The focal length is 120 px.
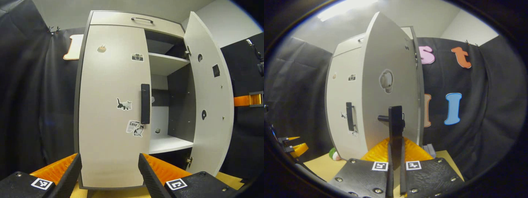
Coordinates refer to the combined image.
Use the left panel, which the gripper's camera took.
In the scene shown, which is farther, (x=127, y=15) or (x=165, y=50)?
(x=165, y=50)

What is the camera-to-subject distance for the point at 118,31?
17.05 inches

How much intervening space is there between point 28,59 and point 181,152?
1.11 meters

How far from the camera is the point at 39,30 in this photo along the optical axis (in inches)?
21.42

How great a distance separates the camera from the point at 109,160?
14.26 inches

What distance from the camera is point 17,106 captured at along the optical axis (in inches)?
16.78

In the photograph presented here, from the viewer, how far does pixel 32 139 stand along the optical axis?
0.53 metres

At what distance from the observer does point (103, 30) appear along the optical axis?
0.42 metres

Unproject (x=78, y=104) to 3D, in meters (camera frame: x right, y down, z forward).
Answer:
(-0.176, 0.020, 0.357)

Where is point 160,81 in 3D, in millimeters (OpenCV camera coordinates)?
(194, -132, 759)

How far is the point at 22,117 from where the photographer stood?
0.47 metres

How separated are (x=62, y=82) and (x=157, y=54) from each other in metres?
0.68

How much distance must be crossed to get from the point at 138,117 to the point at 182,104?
33.5 centimetres

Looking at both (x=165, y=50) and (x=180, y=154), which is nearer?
(x=180, y=154)

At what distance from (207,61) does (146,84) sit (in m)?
0.31

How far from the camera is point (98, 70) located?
38.8 centimetres

